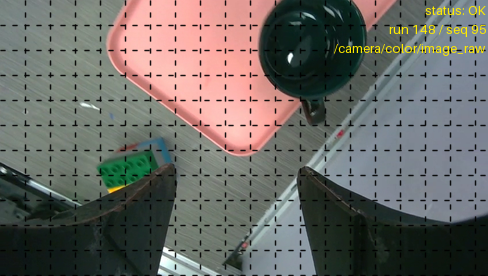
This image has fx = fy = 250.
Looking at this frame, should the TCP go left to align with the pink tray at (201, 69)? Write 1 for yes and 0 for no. 1
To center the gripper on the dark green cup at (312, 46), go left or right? Right.
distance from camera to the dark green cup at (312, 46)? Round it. Roughly 26 centimetres.
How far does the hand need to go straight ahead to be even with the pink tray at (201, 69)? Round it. Roughly 18 centimetres.
